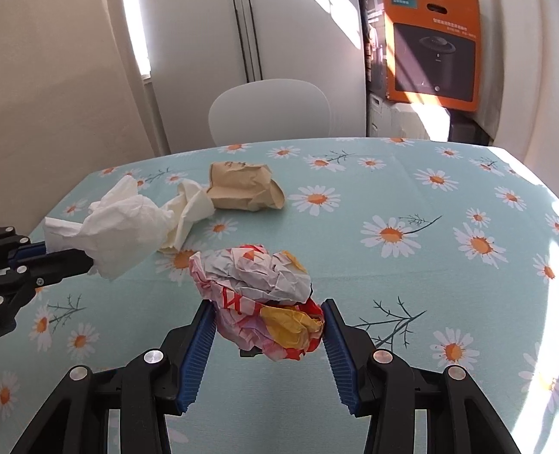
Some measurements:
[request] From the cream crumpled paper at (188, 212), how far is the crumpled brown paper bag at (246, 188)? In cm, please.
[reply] 6.7
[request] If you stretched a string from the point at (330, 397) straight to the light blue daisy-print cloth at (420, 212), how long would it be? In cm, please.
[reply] 22.1
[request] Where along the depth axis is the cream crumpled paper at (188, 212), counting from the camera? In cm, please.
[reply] 25.1
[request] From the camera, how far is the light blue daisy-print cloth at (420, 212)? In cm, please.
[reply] 27.0
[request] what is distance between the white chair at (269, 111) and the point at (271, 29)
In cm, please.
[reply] 47.4
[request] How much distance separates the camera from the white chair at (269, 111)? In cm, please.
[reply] 79.8
